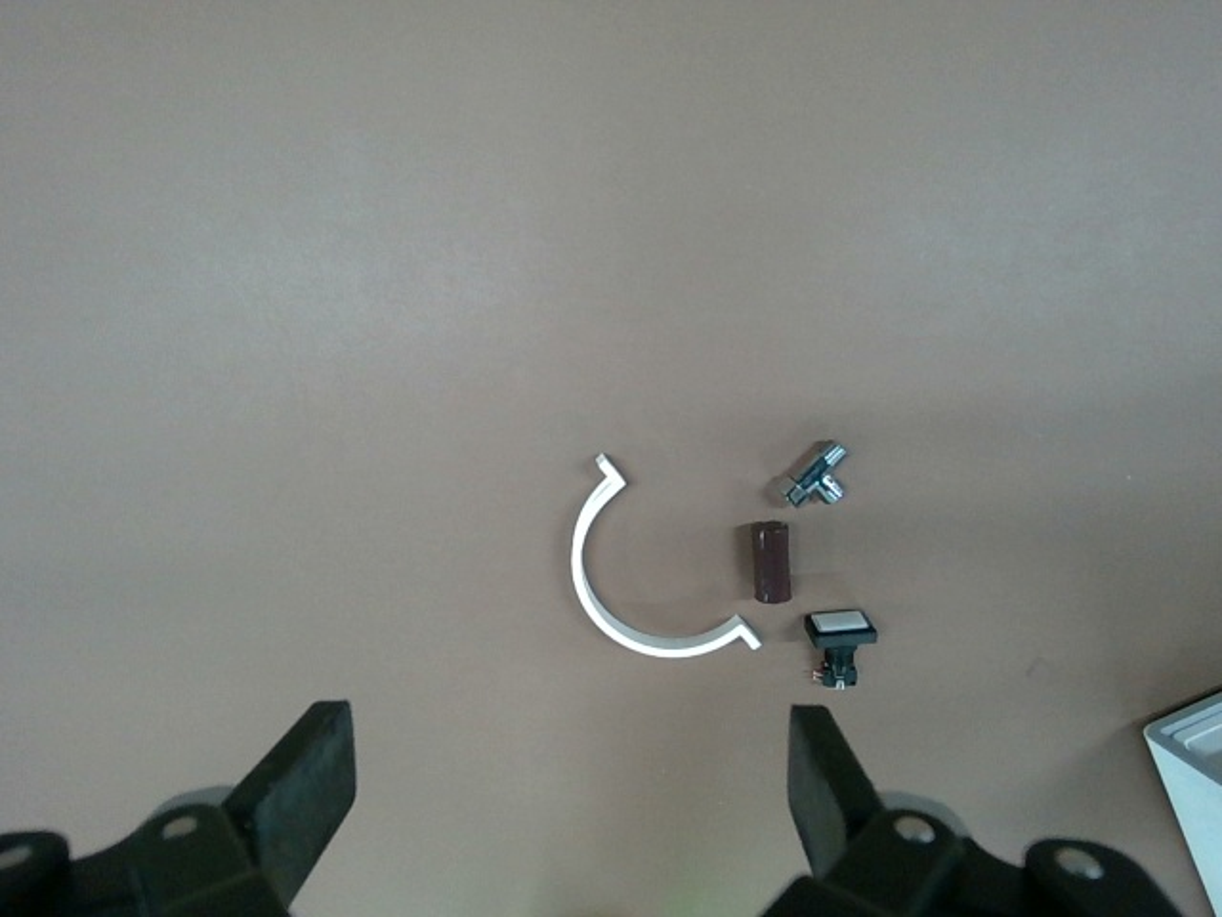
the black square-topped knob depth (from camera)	58.8 cm
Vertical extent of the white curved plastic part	2.1 cm
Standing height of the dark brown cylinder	2.2 cm
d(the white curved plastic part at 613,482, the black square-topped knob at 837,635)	21.6 cm
